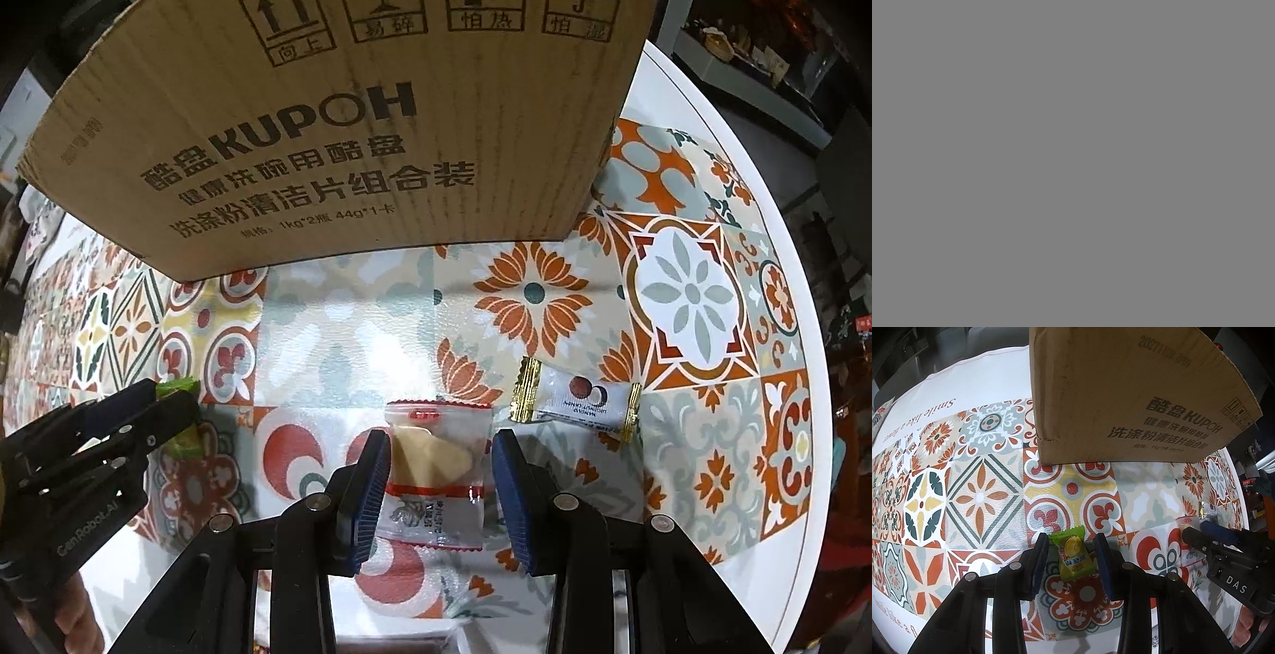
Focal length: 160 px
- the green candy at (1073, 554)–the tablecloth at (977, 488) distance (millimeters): 111
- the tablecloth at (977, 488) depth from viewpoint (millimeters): 135
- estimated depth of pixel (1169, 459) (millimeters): 163
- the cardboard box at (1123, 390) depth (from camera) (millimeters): 64
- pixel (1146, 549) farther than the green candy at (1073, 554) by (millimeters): 21
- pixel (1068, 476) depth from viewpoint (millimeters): 150
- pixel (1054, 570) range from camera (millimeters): 123
